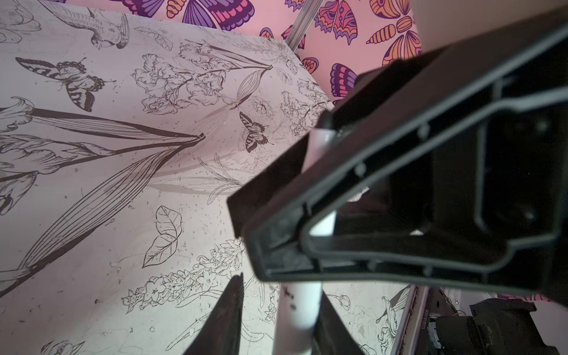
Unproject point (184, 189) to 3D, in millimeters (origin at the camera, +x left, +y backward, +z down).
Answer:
(119, -270, 20)

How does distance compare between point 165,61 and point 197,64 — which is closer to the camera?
point 165,61

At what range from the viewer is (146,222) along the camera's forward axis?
230 mm

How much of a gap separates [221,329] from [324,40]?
2.485 feet

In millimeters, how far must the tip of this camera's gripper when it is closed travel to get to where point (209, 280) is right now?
171

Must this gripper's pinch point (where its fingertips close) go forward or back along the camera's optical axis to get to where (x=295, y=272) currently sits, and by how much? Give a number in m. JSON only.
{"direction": "back", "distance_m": 0.042}

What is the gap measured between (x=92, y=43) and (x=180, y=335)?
401 mm

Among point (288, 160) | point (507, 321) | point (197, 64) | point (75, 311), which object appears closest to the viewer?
point (288, 160)

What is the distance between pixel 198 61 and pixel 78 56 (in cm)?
18.6

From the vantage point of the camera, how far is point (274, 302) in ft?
0.850

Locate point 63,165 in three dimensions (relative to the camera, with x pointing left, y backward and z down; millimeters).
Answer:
(227, -217, -8)

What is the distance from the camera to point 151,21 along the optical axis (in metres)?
0.398

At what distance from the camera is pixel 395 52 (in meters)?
0.527

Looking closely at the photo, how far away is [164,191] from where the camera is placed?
257 mm

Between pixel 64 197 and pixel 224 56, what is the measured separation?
1.290 ft

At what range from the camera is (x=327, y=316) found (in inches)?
2.63

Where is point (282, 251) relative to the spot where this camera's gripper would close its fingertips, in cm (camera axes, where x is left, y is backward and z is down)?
(-0.3, 4.4, -3.3)

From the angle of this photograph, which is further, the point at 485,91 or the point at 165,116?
the point at 165,116

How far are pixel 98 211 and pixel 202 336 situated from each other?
223 millimetres

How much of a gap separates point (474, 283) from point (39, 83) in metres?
0.411

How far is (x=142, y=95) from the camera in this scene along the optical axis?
0.307 m

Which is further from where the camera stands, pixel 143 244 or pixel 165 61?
pixel 165 61

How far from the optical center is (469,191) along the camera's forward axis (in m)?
0.054

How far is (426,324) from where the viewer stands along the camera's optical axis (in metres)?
0.363

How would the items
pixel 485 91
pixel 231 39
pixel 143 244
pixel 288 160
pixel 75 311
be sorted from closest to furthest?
pixel 485 91
pixel 288 160
pixel 75 311
pixel 143 244
pixel 231 39

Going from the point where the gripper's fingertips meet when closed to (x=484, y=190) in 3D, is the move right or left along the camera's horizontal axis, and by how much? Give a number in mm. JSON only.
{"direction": "right", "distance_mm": 59}

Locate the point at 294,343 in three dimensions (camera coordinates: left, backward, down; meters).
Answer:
(-0.008, -0.068, 0.054)
